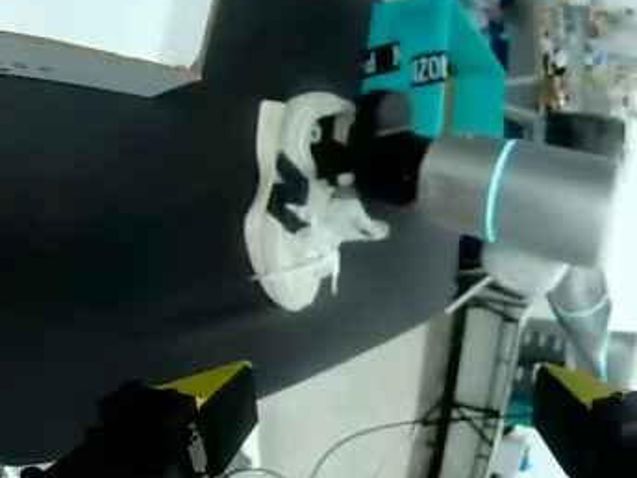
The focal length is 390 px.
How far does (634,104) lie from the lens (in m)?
2.263

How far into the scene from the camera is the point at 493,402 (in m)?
3.065

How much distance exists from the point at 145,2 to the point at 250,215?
11.39 inches

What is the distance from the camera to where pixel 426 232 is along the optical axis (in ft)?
3.094

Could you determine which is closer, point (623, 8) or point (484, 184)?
point (484, 184)

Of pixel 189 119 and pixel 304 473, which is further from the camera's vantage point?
pixel 304 473

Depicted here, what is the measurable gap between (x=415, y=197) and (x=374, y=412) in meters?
2.369

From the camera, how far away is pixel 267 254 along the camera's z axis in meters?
0.489

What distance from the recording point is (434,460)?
3.379 metres

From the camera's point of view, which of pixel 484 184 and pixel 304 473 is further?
pixel 304 473

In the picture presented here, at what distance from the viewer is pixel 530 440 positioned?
2.673 meters

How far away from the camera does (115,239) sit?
14.49 inches

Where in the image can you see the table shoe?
(304, 202)

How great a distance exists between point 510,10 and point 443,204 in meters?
3.377

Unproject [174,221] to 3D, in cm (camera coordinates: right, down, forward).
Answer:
(-16.4, -1.8, 42.3)

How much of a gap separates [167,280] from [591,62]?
3502mm

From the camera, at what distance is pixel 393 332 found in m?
0.873

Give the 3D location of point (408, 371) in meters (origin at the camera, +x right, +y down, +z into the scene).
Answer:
(0.627, 0.979, 2.700)
